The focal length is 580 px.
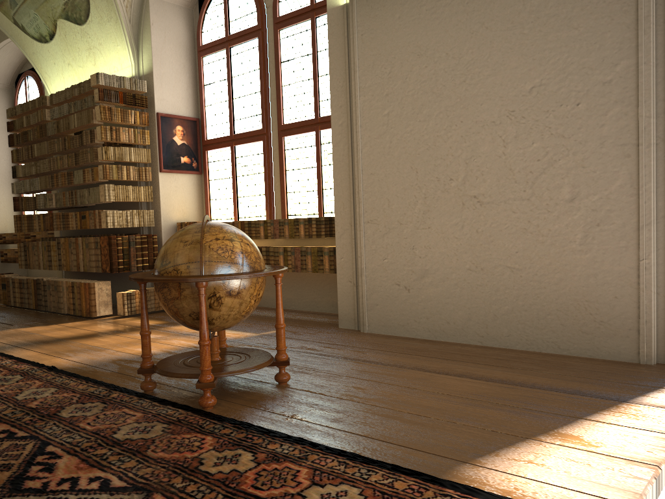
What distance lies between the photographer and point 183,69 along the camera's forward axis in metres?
10.1

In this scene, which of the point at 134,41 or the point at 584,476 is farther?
the point at 134,41

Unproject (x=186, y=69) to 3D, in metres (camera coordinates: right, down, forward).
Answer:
(-2.57, -3.37, 10.16)

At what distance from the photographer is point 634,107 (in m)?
4.97

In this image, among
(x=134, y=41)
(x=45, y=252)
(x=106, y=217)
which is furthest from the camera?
(x=45, y=252)

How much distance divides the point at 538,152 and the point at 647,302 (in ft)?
5.50

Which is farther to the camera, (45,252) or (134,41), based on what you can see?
(45,252)

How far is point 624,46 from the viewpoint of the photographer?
16.3ft

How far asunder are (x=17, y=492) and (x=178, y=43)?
8.71 meters

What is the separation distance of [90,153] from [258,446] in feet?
24.1

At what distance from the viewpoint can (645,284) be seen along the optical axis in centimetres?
501

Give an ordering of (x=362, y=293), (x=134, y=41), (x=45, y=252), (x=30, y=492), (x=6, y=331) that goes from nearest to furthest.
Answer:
(x=30, y=492)
(x=362, y=293)
(x=6, y=331)
(x=134, y=41)
(x=45, y=252)

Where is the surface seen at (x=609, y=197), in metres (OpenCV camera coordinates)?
(2.48, -0.56, 5.15)

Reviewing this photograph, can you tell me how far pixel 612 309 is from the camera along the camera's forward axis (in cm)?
519

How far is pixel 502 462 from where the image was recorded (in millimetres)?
3114

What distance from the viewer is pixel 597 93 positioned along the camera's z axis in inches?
203

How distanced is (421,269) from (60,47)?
864 cm

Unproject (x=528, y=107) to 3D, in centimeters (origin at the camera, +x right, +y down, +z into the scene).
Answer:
(189, -148, 555)

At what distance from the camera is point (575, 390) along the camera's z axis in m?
4.35

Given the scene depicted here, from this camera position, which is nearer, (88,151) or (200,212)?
(88,151)

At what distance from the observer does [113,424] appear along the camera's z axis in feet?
12.8

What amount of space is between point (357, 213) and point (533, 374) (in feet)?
9.74

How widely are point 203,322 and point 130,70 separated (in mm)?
7278
